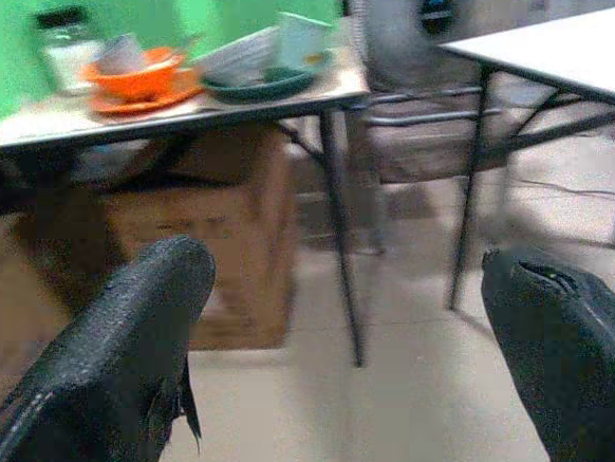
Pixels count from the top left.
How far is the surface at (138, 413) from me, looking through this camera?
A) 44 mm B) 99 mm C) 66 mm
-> C) 66 mm
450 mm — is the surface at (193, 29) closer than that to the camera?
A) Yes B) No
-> B) No
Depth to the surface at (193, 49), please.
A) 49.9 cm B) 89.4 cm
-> B) 89.4 cm
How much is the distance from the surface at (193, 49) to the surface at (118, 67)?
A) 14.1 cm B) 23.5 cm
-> B) 23.5 cm
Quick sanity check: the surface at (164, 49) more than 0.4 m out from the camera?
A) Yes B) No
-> A) Yes
